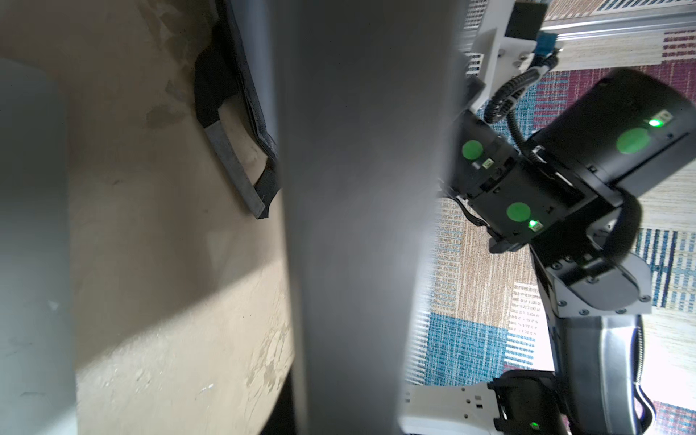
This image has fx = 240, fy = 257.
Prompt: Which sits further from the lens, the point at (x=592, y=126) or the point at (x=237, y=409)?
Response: the point at (x=237, y=409)

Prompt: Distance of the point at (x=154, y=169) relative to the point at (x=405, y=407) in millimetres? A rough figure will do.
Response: approximately 193 mm

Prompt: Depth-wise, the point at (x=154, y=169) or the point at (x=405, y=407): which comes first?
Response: the point at (x=405, y=407)

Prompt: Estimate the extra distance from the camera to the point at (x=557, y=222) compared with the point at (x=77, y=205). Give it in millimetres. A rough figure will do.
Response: approximately 65 mm

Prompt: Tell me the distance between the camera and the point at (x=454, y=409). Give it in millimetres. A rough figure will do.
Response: approximately 353 mm

